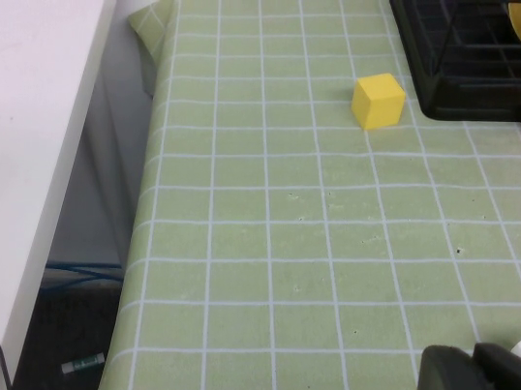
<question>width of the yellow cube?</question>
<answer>2.1 in</answer>
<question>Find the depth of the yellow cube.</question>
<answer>22.1 in</answer>
